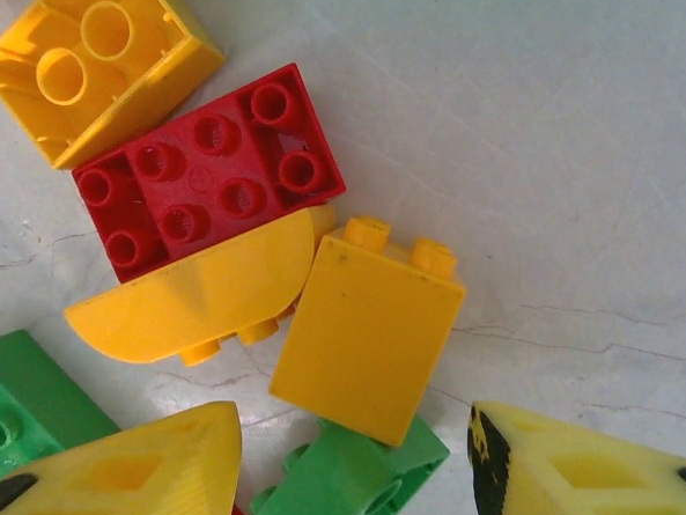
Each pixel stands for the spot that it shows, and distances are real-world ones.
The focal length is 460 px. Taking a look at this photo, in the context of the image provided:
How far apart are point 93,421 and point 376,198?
11.0 centimetres

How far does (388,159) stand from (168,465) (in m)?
0.09

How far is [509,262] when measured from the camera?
12.0 centimetres

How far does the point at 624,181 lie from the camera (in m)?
0.11

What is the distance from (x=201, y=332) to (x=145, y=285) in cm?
1.6

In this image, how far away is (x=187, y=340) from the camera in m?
0.10

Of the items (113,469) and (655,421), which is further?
(655,421)

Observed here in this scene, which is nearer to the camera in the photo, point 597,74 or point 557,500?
point 557,500

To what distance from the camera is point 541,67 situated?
0.11 metres

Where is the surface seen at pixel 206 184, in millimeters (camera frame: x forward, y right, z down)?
(109, -33, -17)

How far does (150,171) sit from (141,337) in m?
0.04

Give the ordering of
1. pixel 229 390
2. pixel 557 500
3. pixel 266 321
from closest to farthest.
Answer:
pixel 557 500
pixel 266 321
pixel 229 390

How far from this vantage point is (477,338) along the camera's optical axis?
12.5 centimetres

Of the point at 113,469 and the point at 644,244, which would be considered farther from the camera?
the point at 644,244

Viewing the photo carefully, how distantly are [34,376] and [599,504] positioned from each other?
147 mm

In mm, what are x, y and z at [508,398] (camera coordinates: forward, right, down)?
(126, 46, 39)

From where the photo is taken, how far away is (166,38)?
108 millimetres

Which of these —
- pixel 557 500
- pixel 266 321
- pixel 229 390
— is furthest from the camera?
pixel 229 390

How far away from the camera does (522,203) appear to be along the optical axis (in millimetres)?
118

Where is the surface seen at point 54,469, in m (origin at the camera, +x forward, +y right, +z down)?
(0.066, -0.042, 0.031)

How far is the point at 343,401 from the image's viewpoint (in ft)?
0.33

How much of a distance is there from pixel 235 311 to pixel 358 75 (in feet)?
0.23

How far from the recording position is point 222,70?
0.12m
